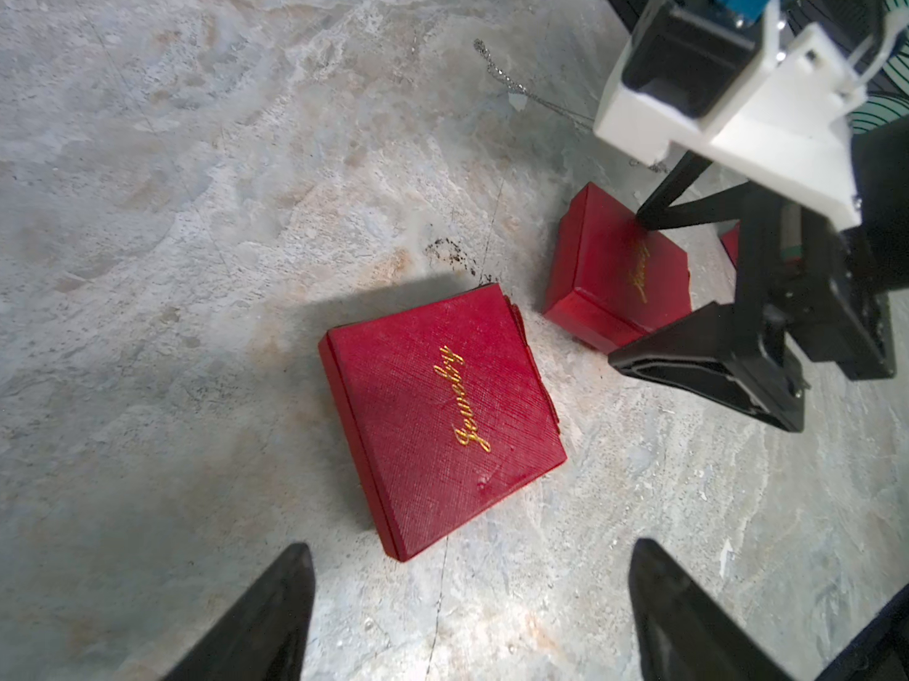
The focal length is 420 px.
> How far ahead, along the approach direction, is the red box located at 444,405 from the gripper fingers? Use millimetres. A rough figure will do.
75
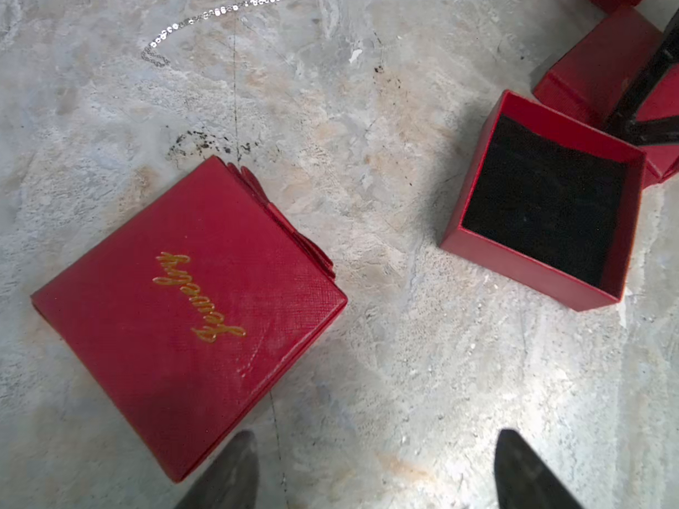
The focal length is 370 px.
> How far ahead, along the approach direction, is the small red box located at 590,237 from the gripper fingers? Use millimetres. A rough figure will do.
111
